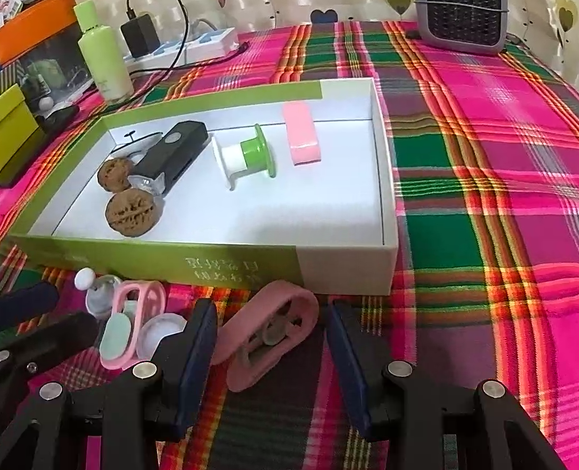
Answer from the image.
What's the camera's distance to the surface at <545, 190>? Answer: 15.9 centimeters
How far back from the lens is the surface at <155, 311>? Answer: 14.1 centimeters
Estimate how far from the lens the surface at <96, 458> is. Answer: 10.3 centimeters
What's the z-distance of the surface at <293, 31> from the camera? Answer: 43.2 centimeters
